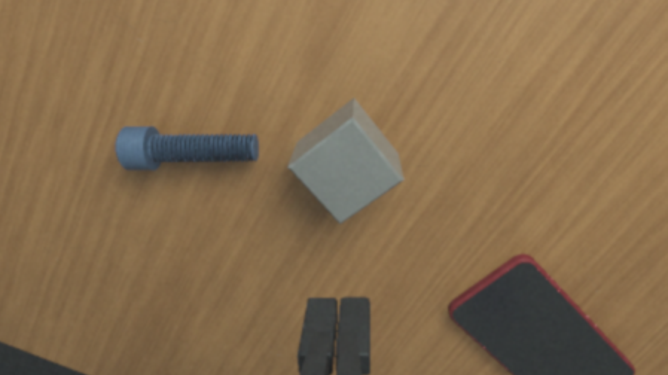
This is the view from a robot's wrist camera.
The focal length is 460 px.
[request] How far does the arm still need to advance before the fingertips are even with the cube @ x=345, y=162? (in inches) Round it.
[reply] 4in
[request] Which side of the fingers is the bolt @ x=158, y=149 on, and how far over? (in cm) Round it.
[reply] Left by 11cm
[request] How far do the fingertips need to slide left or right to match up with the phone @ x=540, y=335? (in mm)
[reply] Right by 129mm
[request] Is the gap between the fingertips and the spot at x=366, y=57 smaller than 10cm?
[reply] No
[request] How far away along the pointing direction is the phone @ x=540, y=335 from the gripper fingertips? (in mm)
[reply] 135mm
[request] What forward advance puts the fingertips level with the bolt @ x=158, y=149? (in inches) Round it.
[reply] 5in
